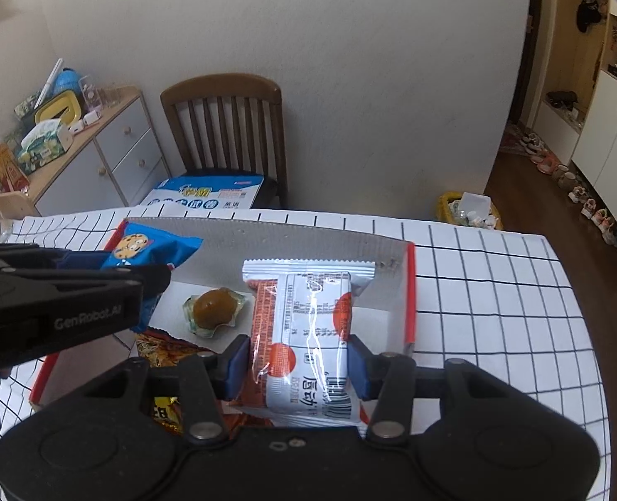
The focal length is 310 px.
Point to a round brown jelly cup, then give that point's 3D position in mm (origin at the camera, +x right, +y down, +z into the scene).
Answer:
[214,310], at (-92, 58, 288)

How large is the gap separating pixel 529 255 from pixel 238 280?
1.243ft

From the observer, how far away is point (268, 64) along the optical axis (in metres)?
0.813

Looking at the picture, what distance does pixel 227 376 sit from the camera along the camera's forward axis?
92mm

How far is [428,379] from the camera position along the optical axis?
8.1 centimetres

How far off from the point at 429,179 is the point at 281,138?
583 mm

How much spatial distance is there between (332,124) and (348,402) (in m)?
0.976

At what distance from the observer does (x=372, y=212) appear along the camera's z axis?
4.069 ft

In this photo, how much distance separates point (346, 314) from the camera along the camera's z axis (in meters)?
0.136

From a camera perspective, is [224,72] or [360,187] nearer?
[224,72]

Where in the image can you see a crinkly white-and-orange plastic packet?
(305,339)

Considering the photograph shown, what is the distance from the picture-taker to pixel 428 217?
123.0cm

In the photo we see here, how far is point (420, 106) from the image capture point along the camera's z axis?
876 millimetres

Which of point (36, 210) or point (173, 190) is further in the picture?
point (173, 190)

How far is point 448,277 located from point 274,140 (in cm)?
71.6

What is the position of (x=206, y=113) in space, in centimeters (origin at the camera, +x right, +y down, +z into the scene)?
(-33.5, -46.5, 92.5)

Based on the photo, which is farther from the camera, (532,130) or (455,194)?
(532,130)

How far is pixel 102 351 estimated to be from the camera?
0.239m

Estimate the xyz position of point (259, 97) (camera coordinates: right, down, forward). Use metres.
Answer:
(-0.137, -0.437, 0.799)
